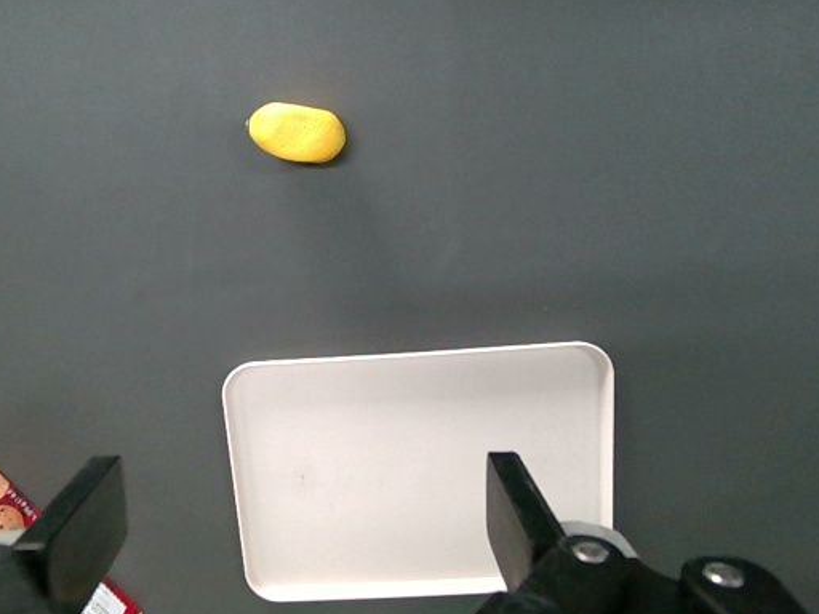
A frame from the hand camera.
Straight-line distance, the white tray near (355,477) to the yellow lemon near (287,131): 0.350 m.
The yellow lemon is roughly 0.049 m across.
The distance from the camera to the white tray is 0.630 m.
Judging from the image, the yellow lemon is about 0.086 m long.
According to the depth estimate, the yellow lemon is 0.549 m from the camera.
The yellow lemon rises 0.025 m from the work surface.
